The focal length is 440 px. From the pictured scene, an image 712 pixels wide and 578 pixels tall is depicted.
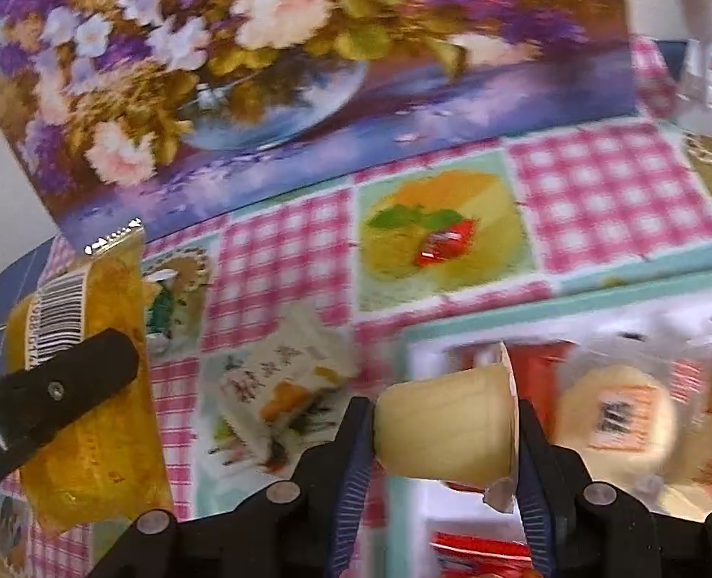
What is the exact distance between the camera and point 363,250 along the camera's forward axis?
0.308m

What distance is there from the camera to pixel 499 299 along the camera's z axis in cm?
24.6

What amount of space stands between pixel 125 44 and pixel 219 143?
0.417 ft

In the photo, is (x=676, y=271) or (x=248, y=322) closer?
(x=676, y=271)

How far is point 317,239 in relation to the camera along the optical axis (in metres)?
0.331

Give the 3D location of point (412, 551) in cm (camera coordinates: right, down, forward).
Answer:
(2.2, 12.5, 18.3)

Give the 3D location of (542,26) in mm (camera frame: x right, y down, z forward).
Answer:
(123, -187, 250)

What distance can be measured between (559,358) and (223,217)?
0.321 m

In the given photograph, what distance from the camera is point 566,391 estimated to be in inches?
6.99

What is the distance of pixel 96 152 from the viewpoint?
0.364 metres

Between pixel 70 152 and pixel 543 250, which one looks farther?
pixel 70 152

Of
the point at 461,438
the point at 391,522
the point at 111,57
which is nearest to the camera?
the point at 461,438

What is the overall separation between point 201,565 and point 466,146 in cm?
32.6

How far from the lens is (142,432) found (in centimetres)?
12.4

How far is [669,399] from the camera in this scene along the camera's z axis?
0.448ft

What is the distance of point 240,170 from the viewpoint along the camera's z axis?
0.366 metres

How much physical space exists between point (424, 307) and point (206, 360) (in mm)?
166

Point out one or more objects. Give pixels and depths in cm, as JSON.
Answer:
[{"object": "pudding cup", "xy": [450, 423], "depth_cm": 10.3}]
